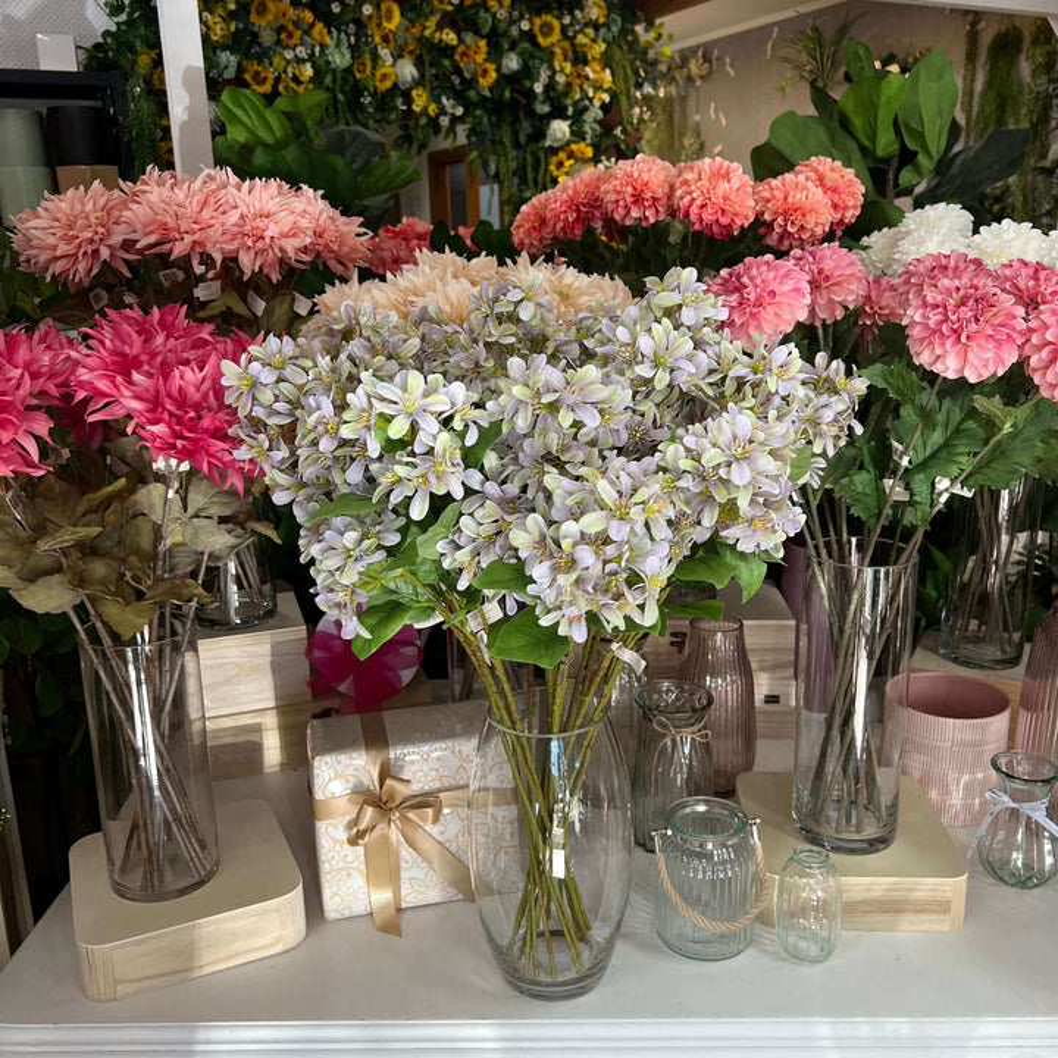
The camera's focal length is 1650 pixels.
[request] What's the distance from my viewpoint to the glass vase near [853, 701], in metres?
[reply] 1.647 metres.
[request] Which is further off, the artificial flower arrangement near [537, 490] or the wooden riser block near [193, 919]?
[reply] The wooden riser block.
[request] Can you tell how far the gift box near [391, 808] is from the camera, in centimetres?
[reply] 163.0 centimetres.
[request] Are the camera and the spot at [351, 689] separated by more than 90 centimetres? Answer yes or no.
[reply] Yes.
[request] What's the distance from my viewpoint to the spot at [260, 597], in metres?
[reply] 1.923 metres.
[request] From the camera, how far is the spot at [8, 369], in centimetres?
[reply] 135.0 centimetres.
